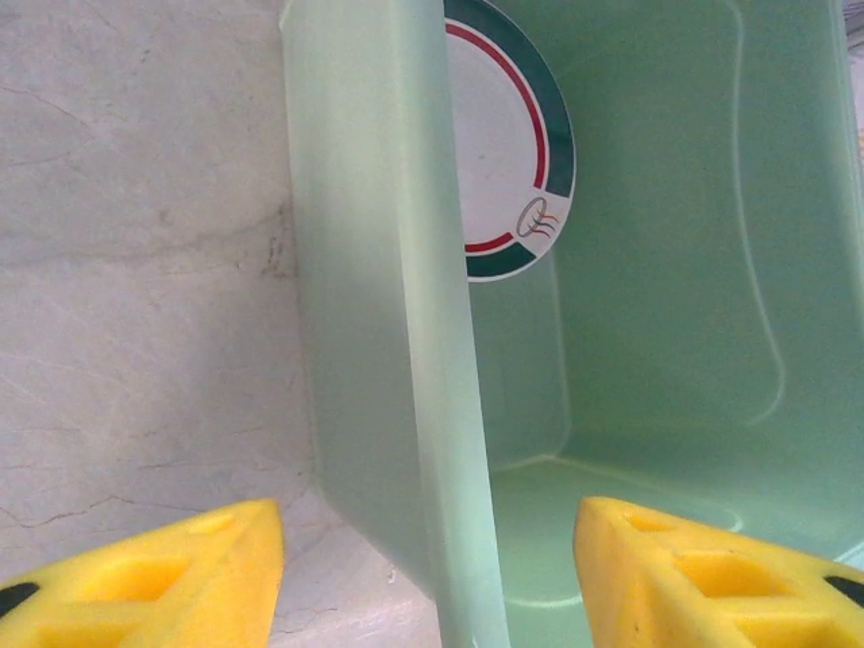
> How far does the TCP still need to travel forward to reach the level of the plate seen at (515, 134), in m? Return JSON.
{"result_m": 0.304}
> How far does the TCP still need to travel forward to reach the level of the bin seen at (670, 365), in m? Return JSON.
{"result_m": 0.223}
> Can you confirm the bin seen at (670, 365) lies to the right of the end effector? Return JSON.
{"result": true}
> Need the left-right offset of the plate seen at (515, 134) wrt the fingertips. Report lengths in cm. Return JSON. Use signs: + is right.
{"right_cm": 6.0}
